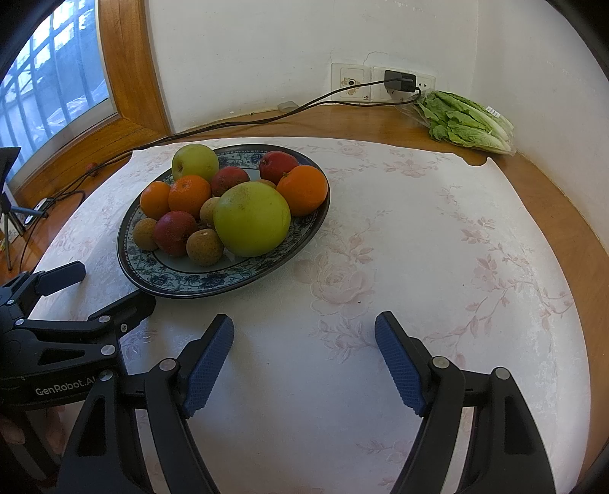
Would you mind estimating how wide the green fruit at 252,213 is (mm)? Roughly is fine.
42 millimeters

i need the depth for the floral cloth at 428,237
In mm, please. Roughly is fine.
159 millimeters

How far is the green fruit at 252,213 from where the picture was taken (mm)? Roughly is fine.
119 millimeters

